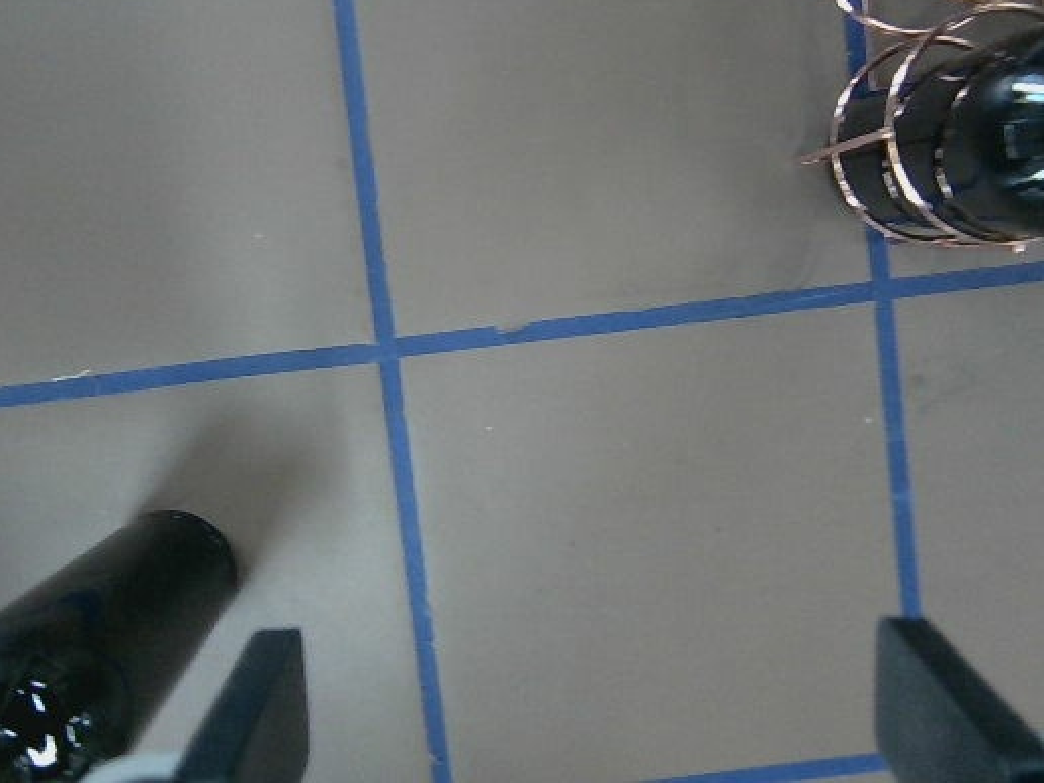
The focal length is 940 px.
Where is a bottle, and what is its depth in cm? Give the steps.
Position in the image: (1028, 134)
Endpoints: (1025, 33), (1025, 237)
Apparent span = 237 − 33 = 204 px
Physical span ≈ 6.6 cm
Depth = focal length × physical span / apparent span = 940 × 6.6 / 204 = 30.4 cm
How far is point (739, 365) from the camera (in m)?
0.461
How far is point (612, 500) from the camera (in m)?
0.465
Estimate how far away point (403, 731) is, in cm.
47.2
